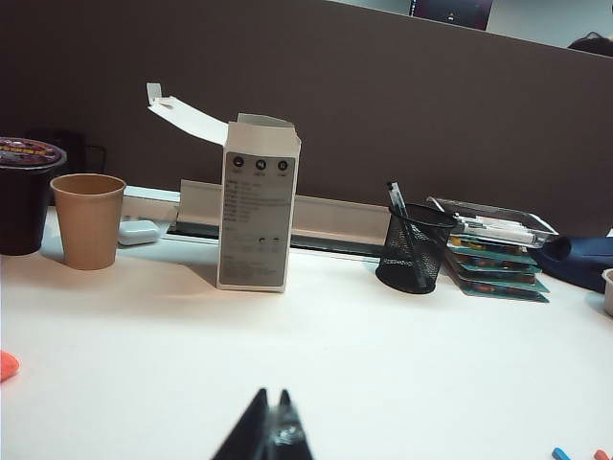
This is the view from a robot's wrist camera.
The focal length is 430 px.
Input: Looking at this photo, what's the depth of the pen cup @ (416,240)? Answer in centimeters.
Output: I'd estimate 55.3 cm.
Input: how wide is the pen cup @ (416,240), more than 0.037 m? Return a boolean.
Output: true
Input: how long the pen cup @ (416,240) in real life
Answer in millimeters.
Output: About 124 mm, I think.
